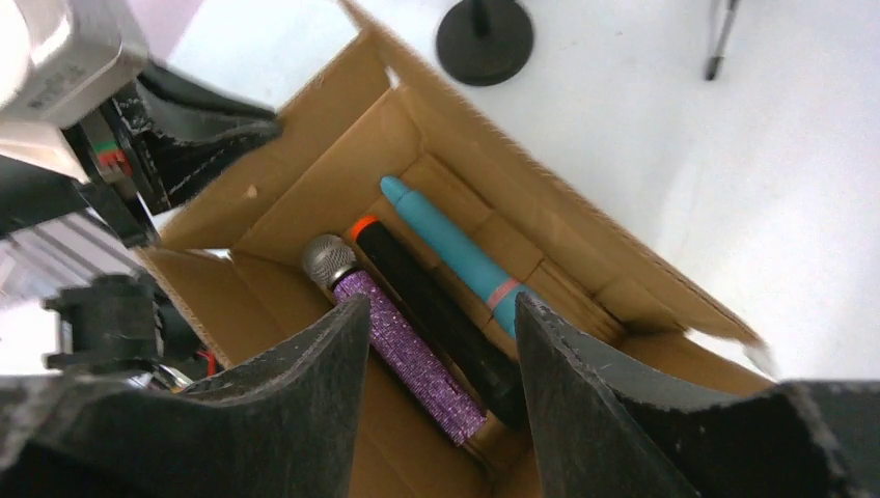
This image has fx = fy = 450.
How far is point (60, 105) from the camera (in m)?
0.151
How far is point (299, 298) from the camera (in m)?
0.397
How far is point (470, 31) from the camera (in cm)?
49.4
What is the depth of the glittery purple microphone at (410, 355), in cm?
41.2
